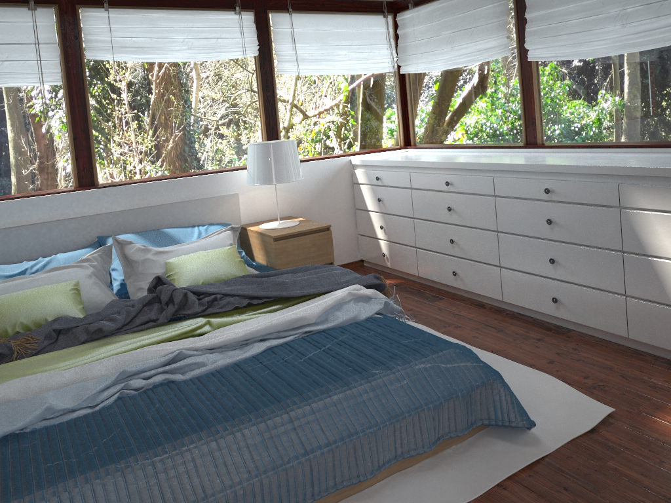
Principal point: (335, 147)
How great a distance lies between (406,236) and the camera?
162 inches

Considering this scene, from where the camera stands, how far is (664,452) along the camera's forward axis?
1.92m

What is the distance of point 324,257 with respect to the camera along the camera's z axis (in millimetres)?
3803

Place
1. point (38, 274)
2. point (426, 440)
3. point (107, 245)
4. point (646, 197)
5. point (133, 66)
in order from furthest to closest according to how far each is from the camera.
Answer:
point (133, 66) > point (107, 245) > point (38, 274) > point (646, 197) > point (426, 440)

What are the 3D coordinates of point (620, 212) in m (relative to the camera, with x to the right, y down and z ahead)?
(1.34, 0.30, 2.69)

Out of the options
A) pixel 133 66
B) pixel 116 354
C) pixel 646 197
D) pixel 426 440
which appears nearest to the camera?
pixel 426 440

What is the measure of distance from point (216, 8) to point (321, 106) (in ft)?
3.70

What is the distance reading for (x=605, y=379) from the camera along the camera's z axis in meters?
2.46

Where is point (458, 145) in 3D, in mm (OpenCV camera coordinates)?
(972, -16, 4522)

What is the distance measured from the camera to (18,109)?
11.7 feet

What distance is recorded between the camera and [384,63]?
4.99 meters

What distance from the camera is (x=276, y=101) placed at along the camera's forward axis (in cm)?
445

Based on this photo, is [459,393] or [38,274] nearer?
[459,393]

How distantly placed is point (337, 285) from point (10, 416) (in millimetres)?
1435

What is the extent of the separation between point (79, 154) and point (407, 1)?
286 centimetres

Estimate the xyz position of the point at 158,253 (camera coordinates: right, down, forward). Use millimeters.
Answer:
(-1015, 606, 3286)

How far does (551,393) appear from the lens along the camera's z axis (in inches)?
92.3

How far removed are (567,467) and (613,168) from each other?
136 cm

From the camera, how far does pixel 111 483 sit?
5.08 ft

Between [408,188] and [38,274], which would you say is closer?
[38,274]

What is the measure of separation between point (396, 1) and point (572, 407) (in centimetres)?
362

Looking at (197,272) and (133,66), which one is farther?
(133,66)

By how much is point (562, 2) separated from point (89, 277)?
3.22 meters
